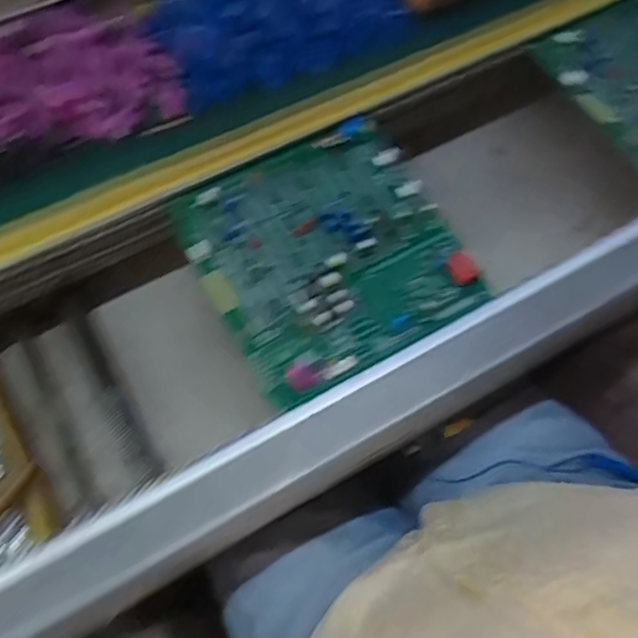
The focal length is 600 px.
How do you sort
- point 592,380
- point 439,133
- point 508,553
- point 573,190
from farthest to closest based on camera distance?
point 592,380 > point 439,133 > point 573,190 > point 508,553

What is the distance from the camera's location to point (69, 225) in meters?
0.448

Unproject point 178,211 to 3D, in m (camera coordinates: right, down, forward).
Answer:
(-0.105, -0.081, 0.448)

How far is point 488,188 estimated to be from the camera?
62.6cm

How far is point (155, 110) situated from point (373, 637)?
0.409 metres

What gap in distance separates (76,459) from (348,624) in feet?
0.768

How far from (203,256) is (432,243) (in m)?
0.168

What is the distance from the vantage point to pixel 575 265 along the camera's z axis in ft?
1.395

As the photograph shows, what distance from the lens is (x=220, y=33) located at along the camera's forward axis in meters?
0.477

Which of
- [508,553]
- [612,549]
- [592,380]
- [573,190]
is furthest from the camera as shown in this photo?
[592,380]

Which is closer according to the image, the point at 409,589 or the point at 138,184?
the point at 409,589

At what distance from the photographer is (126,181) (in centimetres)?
46.4

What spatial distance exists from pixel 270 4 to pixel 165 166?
15.5 cm

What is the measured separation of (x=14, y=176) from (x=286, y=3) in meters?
0.252

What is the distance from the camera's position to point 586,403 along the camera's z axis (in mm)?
816

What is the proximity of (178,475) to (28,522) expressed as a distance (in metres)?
0.143

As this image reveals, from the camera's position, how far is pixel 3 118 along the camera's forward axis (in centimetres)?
43.9

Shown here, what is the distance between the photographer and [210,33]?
47.8 centimetres

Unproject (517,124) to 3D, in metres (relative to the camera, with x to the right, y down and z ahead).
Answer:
(0.187, -0.183, 0.562)

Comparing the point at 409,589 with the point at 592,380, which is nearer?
the point at 409,589

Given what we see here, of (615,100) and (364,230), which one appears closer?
(364,230)

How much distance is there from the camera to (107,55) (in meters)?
0.447

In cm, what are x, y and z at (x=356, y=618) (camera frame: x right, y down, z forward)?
(2.6, 21.1, 42.2)
